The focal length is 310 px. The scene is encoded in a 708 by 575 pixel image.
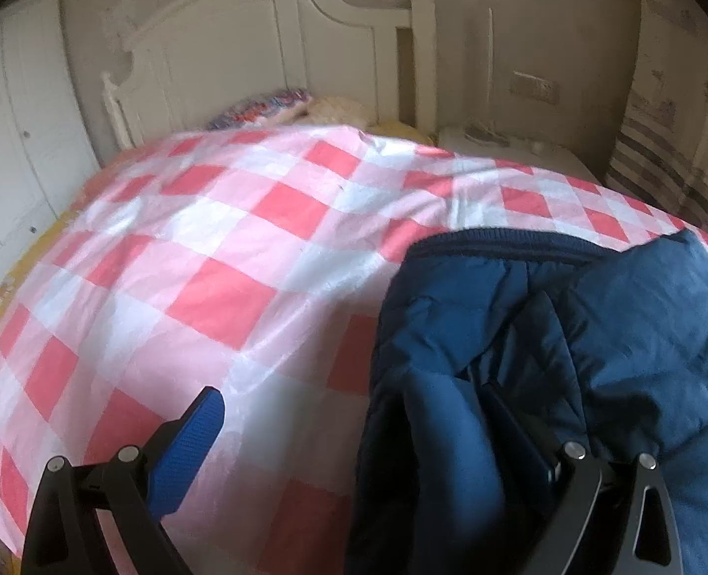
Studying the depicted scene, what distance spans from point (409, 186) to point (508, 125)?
0.85 meters

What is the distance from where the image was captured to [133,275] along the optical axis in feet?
0.57

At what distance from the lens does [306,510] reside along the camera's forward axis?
0.379 feet

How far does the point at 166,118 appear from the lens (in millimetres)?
1024

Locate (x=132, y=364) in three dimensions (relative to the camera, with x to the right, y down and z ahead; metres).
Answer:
(-0.123, 0.041, 0.134)

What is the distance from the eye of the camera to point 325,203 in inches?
10.86

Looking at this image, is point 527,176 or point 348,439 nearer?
point 348,439

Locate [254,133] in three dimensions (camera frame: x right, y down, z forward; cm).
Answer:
(-12.4, -19.5, 33.6)

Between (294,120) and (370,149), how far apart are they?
505 mm

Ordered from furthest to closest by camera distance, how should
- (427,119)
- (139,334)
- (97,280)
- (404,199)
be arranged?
(427,119), (404,199), (97,280), (139,334)

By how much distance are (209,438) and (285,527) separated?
6.5cm

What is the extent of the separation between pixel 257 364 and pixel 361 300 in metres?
0.08

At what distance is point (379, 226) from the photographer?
25.8 centimetres

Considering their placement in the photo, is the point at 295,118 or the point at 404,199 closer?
the point at 404,199

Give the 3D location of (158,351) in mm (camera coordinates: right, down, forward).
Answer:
(-110, 35, 144)

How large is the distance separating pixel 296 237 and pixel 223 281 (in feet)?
0.24

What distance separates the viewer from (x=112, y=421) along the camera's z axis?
0.368ft

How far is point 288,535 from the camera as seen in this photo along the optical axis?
0.11 m

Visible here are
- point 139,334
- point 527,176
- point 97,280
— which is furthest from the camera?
point 527,176

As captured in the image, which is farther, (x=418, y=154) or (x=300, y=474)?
(x=418, y=154)

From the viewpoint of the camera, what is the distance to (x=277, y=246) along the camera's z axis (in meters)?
0.22

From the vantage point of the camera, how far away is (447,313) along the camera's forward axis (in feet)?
0.47

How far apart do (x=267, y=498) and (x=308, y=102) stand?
934 millimetres
